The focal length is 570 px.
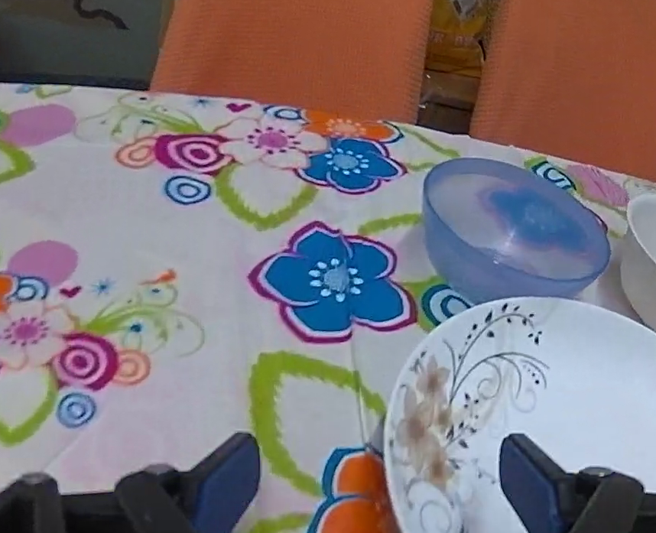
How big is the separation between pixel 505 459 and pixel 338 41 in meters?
0.710

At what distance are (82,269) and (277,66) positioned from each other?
590 millimetres

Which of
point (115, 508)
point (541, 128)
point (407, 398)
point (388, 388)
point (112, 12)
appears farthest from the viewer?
point (112, 12)

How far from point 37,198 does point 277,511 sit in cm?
21.2

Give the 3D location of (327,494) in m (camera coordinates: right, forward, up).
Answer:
(-0.001, 0.188, -0.079)

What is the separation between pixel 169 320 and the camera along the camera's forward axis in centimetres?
23.6

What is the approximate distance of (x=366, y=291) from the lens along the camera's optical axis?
27.1cm

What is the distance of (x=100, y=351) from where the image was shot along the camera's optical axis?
21.7cm

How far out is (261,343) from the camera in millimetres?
236

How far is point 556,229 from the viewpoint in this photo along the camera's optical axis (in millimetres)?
289

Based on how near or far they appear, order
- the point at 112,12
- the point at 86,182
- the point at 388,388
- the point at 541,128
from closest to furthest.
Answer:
the point at 388,388, the point at 86,182, the point at 541,128, the point at 112,12

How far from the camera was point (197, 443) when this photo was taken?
7.64 inches

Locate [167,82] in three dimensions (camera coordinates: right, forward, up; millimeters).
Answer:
(-234, 763, 263)

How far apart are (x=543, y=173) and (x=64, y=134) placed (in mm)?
342

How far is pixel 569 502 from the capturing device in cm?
10.0

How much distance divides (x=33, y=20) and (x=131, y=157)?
1236 mm

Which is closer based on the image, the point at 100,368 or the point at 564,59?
the point at 100,368

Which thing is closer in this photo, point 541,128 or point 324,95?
point 324,95

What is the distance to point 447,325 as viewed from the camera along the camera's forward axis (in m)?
0.218

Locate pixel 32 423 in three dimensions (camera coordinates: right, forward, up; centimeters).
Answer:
(-11.1, 18.5, -5.5)

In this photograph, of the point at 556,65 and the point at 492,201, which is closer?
the point at 492,201

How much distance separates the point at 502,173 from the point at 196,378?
199mm

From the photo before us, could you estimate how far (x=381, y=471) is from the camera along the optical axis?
198 mm
